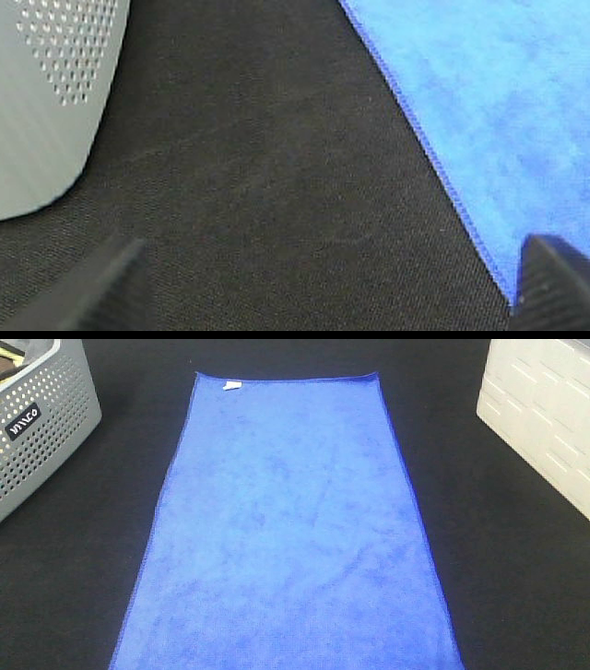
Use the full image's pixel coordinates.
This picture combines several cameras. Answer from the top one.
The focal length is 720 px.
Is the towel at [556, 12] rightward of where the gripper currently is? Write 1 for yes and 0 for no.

1

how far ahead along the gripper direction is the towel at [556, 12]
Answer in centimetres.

Around 39.8 centimetres

